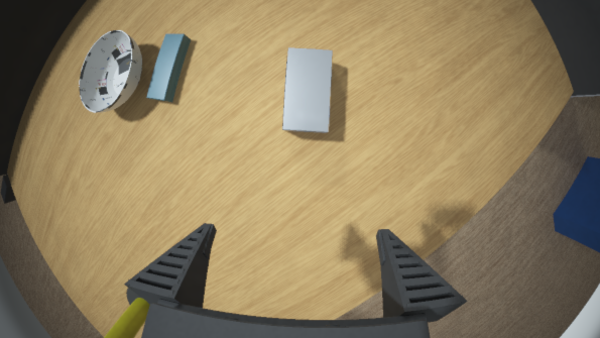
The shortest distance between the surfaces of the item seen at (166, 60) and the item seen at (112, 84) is 2.0 centimetres.
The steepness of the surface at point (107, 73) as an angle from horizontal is 45 degrees.
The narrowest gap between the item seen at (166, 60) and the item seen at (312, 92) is 15.0 centimetres.
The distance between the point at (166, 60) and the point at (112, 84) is 12.7 centimetres.
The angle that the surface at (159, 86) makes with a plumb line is 90 degrees.
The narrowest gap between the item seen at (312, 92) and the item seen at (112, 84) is 20.3 centimetres.
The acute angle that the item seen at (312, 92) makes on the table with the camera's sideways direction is 87 degrees.
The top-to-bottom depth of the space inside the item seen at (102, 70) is 5.5 centimetres.
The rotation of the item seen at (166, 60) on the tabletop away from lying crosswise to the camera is 76 degrees.
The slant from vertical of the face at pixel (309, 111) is 90 degrees.
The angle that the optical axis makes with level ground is 83 degrees.
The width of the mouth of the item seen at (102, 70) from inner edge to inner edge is 11.7 centimetres.
